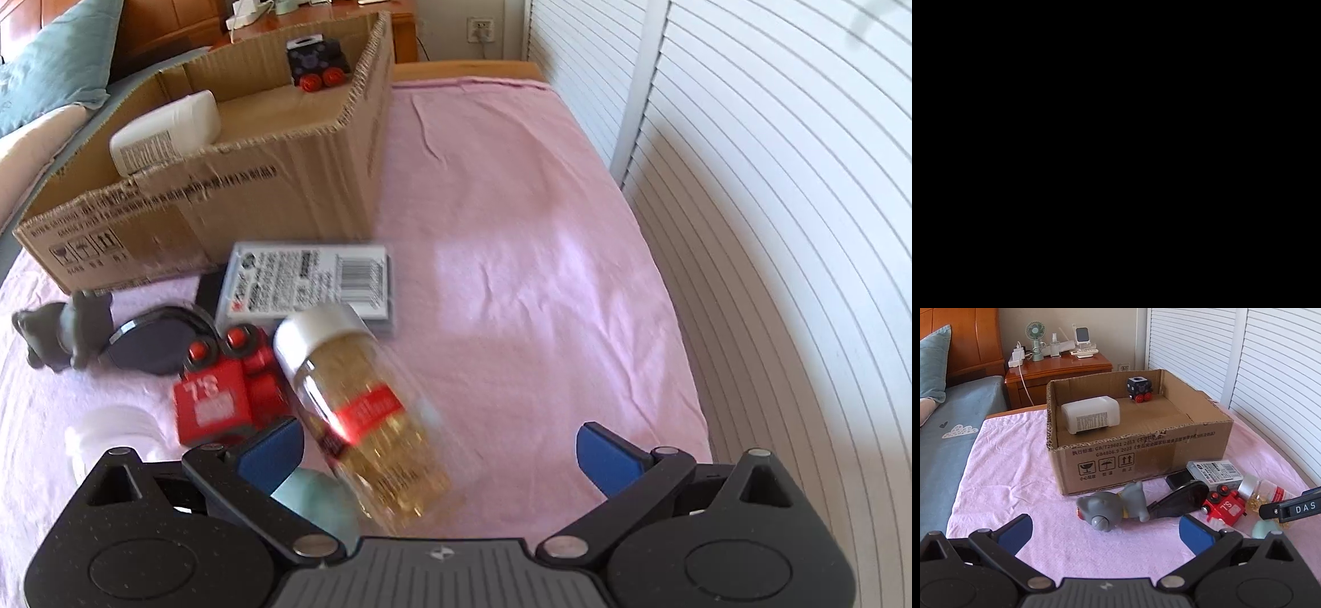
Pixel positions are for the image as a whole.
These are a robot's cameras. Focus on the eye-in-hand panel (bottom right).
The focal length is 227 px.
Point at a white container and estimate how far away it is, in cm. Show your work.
Location: (1090, 418)
Edge pixels: (1065, 419), (1119, 408)
Span in the image = √((1119 − 1065)² + (419 − 408)²) = 55 px
Physical span ≈ 8.7 cm
Depth = focal length × physical span / span in the image = 227 × 8.7 / 55 = 35.9 cm
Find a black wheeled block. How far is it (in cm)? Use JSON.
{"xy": [1139, 389], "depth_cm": 43.5}
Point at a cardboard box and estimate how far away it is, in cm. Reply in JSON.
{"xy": [1139, 459], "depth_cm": 27.5}
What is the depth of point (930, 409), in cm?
66.6
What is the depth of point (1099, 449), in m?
0.250
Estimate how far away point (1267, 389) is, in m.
0.499
